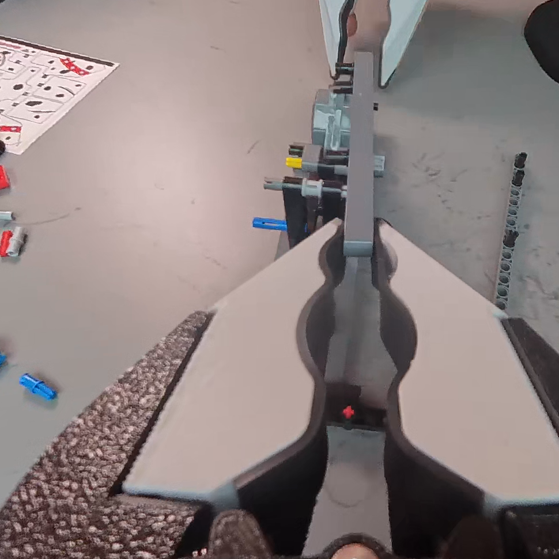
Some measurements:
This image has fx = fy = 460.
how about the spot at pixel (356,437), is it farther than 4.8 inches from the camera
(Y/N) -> Y.
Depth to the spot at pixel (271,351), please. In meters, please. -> It's roughly 0.089 meters from the lens.
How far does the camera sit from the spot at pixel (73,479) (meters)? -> The camera is 0.071 meters from the spot at pixel (73,479).
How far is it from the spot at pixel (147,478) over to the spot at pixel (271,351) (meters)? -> Looks like 0.029 meters.
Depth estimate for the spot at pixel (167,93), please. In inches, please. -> Depth: 13.4 inches.
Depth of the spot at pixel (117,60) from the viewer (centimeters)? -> Roughly 36.8 centimeters from the viewpoint.
